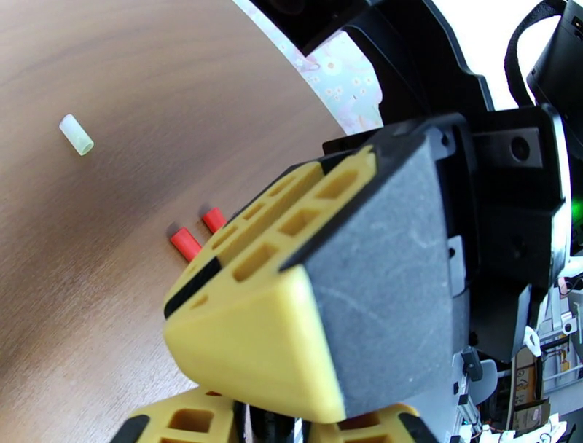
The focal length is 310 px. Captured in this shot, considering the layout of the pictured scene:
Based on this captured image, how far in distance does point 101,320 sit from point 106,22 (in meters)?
0.326

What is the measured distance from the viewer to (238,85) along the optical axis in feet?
1.208

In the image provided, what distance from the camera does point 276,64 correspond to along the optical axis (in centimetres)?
45.7

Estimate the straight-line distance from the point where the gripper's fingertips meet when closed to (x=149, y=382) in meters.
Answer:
0.148

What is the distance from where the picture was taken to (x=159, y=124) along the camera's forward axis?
267 millimetres

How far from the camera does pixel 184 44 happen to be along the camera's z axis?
325 mm

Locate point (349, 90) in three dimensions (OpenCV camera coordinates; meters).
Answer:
(0.142, -0.275, 0.545)

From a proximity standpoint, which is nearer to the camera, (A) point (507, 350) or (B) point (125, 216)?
(A) point (507, 350)

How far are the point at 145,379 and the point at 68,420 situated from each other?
7.1 cm

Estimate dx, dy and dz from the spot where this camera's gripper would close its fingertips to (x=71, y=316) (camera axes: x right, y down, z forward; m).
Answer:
(-0.142, 0.009, 0.076)

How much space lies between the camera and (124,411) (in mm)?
165

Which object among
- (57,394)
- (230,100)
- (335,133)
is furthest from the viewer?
(335,133)

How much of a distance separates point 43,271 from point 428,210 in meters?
0.219

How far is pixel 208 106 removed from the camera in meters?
0.318

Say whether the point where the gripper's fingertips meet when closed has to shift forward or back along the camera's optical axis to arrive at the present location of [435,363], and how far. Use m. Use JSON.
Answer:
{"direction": "back", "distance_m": 0.040}

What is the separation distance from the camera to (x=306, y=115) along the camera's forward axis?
0.455 metres

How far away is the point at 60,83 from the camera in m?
0.200

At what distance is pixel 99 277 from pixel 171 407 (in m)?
0.158

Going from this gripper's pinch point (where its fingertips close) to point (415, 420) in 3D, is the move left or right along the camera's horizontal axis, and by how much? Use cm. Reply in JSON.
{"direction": "right", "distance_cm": 3.2}

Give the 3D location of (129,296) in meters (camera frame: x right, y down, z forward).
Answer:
(-0.107, 0.048, 0.201)

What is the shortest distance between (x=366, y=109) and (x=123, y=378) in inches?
22.85

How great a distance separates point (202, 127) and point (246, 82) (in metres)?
0.127

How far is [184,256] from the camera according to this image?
0.237 meters

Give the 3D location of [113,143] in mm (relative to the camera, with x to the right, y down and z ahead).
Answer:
(-140, -75, 228)

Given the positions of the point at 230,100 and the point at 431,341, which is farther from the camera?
the point at 230,100

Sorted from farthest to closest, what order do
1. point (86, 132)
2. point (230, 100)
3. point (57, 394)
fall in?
1. point (230, 100)
2. point (86, 132)
3. point (57, 394)

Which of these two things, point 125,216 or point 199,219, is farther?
point 199,219
